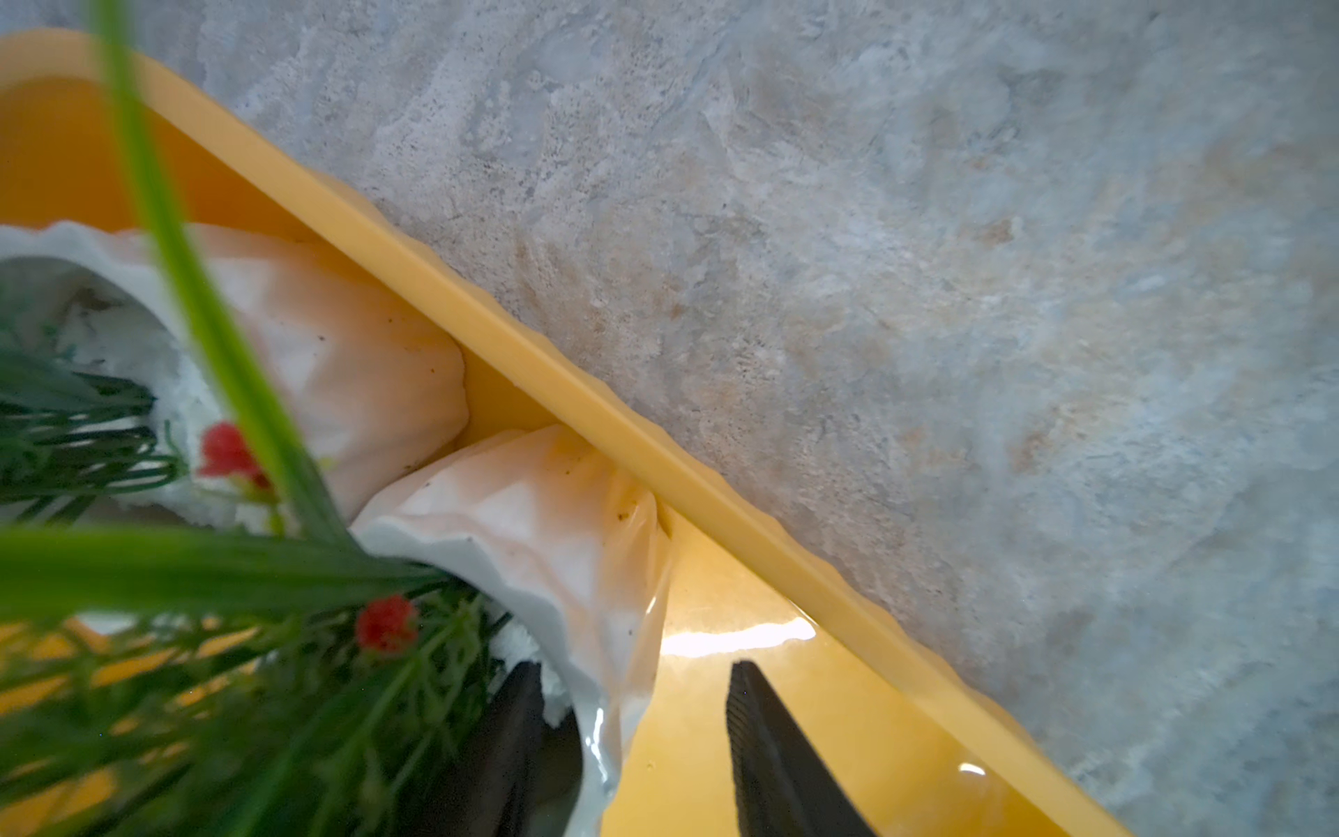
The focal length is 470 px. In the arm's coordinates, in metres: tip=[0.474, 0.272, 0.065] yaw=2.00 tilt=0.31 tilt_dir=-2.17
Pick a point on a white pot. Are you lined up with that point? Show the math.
White pot: at (532, 553)
Going straight down, the gripper lands at: (644, 686)
Error right in the picture: about -0.019 m
Error up in the picture: about 0.030 m
Picture right, in the arm's axes = (cos(yaw), sin(yaw)) = (cos(2.00), sin(2.00)) = (-0.416, 0.909)
Picture up, in the arm's axes = (-sin(yaw), cos(yaw)) = (-0.909, -0.416)
Move = error right * picture right + error up * picture up = -0.019 * (-0.416, 0.909) + 0.030 * (-0.909, -0.416) = (-0.019, -0.030) m
Goal = tip + move = (0.474, 0.272) + (-0.019, -0.030) = (0.455, 0.242) m
Length of the move = sqrt((-0.019)^2 + (-0.030)^2) = 0.036 m
Lined up (within 0.02 m)? 0.036 >= 0.02, so no
